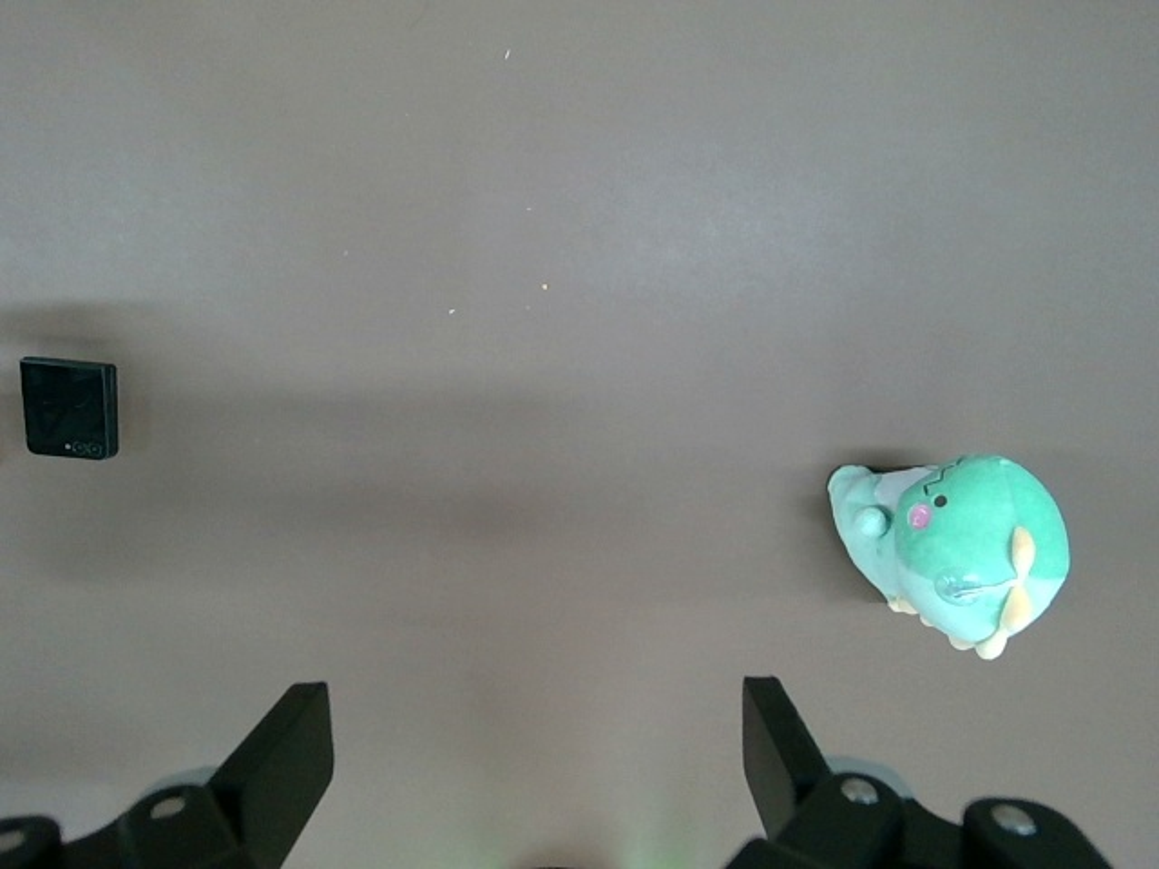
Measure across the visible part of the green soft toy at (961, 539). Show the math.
True span ≈ 14.2 cm
Opposite edges: (896, 471), (1036, 618)
Apparent span = √((1036 - 896)² + (618 - 471)²) = 203 px
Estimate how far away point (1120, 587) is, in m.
0.616
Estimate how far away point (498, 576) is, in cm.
62.9
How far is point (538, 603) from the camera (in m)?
0.633
